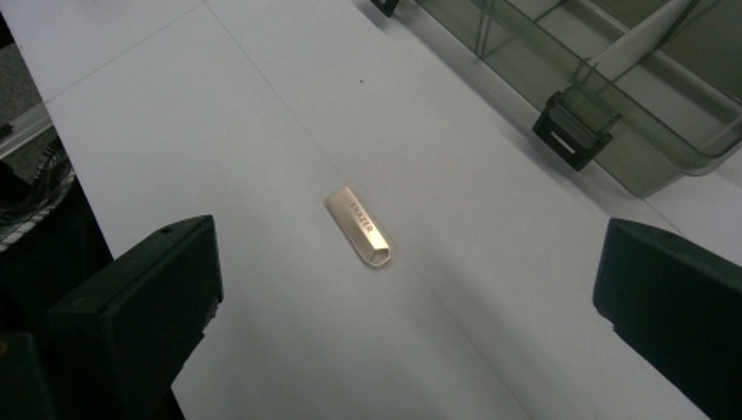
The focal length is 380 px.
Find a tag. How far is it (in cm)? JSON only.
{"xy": [361, 228], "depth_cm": 16.5}
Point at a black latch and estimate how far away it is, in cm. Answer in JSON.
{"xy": [571, 130], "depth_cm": 14.5}
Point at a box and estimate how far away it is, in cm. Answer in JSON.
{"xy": [613, 86], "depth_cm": 12.7}
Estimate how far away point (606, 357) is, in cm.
13.9
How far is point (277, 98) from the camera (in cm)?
19.4
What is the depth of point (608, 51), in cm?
13.3
